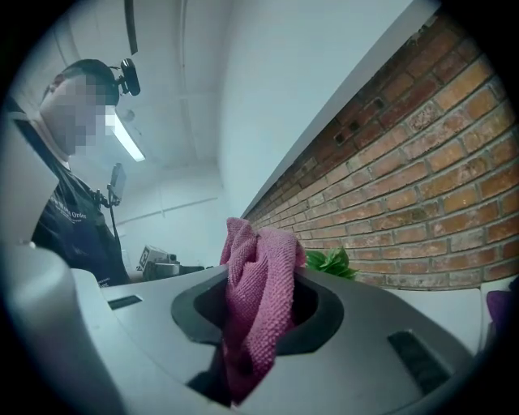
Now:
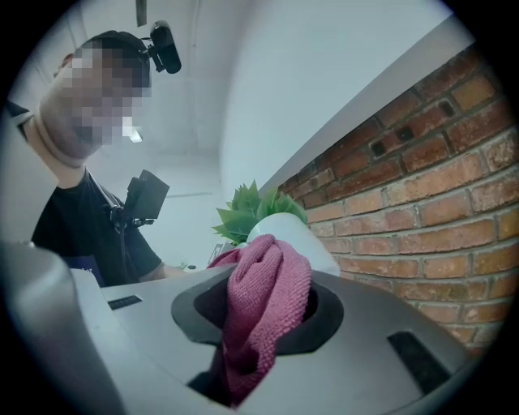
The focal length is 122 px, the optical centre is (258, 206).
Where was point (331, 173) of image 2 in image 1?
[314, 160]
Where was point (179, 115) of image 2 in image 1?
[177, 130]
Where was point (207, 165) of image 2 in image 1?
[208, 173]
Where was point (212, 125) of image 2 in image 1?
[208, 135]
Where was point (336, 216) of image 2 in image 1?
[323, 187]
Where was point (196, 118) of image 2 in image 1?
[193, 131]
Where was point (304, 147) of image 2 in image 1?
[293, 147]
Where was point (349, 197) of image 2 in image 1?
[328, 173]
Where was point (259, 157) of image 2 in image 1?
[263, 157]
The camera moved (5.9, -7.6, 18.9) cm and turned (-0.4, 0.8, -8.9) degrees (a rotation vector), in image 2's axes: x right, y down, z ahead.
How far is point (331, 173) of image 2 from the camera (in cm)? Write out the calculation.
Same point in image 1: (314, 160)
Lens distortion: too large to triangulate
Depth ≈ 36.3 cm
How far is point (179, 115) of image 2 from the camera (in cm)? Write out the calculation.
Same point in image 1: (177, 130)
Lens distortion: too large to triangulate
Depth ≈ 158.2 cm
